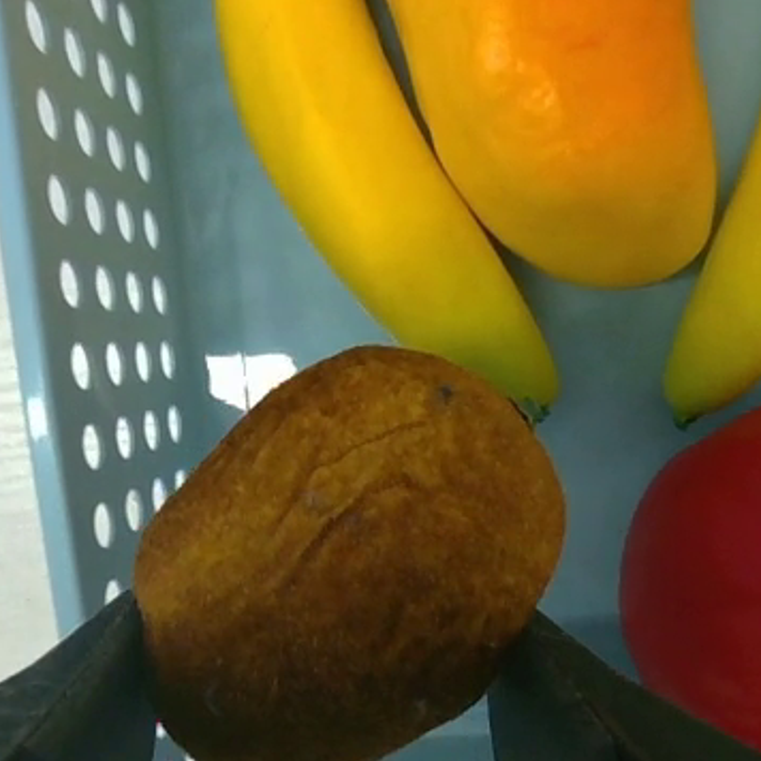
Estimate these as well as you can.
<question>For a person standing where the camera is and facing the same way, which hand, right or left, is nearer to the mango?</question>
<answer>right</answer>
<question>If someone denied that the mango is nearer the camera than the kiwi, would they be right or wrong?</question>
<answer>right</answer>
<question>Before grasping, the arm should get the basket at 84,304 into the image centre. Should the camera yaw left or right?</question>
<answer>left</answer>
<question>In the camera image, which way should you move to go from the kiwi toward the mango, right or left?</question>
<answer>right</answer>
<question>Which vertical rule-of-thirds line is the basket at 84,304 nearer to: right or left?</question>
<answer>left</answer>
